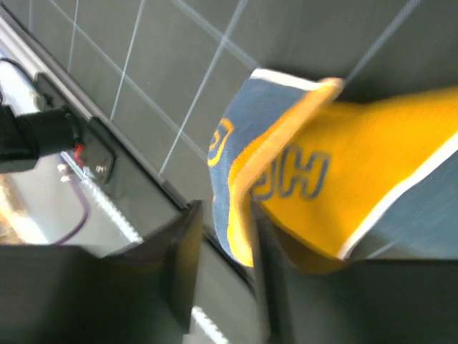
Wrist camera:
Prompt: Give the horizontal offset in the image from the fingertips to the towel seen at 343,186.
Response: To be in line with the towel seen at 343,186, the fingertips should slide 8.7 centimeters right.

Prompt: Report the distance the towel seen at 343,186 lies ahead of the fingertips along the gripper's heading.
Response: Ignoring sideways offset, the towel seen at 343,186 is ahead of the fingertips along the tool axis by 4.3 centimeters.

